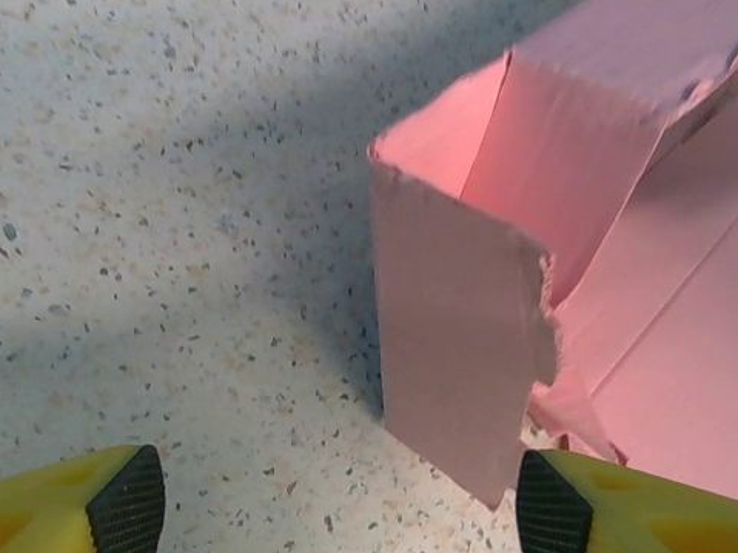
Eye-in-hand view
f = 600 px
| camera-nearest of the spot at pixel (606, 282) and the spot at pixel (475, 481) | The spot at pixel (475, 481). |
| farthest of the spot at pixel (512, 362) and the spot at pixel (105, 288) | The spot at pixel (105, 288). |
| the spot at pixel (137, 90) z-depth | 0.199 meters. |
| the spot at pixel (418, 193)/the spot at pixel (230, 285) farther from lens | The spot at pixel (230, 285). |
| the spot at pixel (105, 288) to the spot at pixel (137, 90) dist | 0.073 meters. |
